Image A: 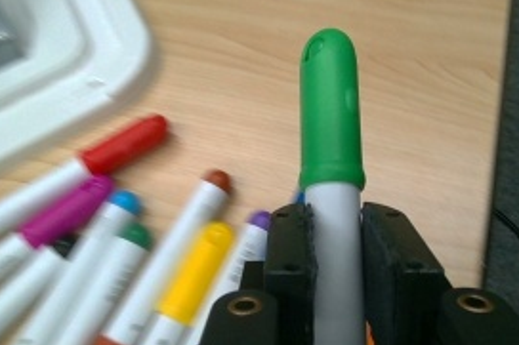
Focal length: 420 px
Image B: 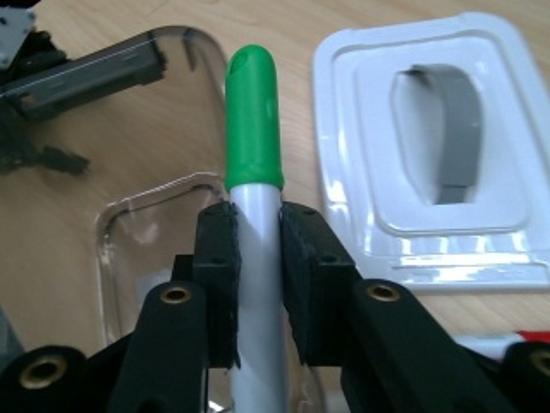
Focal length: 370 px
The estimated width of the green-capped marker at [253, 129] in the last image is 1.7 cm.
